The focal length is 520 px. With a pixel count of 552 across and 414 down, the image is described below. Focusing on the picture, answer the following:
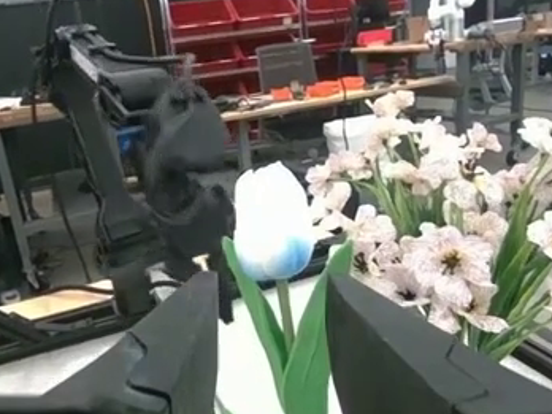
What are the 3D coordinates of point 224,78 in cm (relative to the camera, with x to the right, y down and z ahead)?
(-40.1, -96.9, 383.5)

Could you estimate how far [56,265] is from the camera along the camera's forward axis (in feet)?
9.52

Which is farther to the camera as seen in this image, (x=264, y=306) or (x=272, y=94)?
(x=272, y=94)

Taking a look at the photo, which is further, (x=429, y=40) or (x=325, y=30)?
(x=325, y=30)

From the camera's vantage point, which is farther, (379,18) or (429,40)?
(379,18)

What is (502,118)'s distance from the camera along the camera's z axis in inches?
160.99

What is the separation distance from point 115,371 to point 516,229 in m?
0.28

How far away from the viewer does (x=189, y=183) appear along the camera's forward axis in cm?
45.8

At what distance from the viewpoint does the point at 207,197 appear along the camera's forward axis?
17.81 inches

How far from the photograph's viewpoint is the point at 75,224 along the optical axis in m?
2.84

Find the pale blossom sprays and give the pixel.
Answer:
(478,237)

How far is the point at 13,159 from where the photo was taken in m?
2.55

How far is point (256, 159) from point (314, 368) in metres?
3.43

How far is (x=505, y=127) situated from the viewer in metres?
4.10

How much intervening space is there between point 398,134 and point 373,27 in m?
4.54

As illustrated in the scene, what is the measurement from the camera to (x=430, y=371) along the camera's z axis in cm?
6.7

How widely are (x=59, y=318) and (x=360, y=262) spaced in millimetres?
590

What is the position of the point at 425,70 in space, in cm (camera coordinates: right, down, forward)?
(110.8, -102.6, 395.6)
